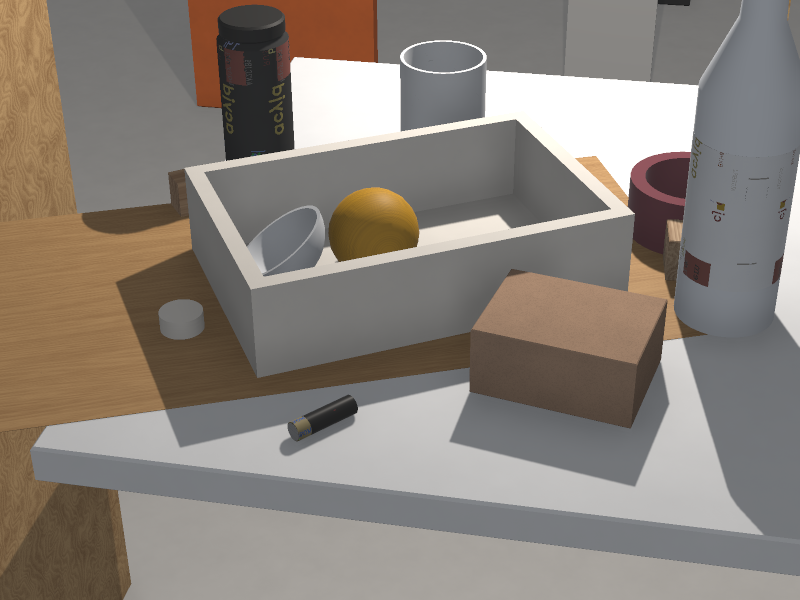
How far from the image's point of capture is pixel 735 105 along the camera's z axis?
38.08 inches

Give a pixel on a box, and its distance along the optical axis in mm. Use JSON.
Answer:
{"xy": [568, 347], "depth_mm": 957}

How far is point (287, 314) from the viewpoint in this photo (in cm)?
100.3

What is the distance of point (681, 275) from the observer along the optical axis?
3.506 ft

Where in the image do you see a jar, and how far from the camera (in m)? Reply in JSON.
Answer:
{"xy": [255, 81], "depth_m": 1.217}

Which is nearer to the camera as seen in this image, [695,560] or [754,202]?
[695,560]

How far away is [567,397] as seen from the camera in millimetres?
974

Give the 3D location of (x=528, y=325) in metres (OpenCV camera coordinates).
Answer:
(0.089, 0.018, 0.980)

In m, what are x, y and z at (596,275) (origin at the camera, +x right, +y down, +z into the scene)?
(0.151, -0.019, 1.087)

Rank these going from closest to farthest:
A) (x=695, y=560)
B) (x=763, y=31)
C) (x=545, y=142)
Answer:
1. (x=695, y=560)
2. (x=763, y=31)
3. (x=545, y=142)

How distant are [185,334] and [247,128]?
253 mm

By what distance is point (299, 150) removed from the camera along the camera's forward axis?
116.6 cm

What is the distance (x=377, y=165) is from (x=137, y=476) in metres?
0.368

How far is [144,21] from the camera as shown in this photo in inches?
153.77

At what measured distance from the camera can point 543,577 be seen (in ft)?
6.673

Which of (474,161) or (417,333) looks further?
(474,161)

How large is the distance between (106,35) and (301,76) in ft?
8.136

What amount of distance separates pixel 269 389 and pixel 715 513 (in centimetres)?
32.2

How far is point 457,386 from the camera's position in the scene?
1.012 meters
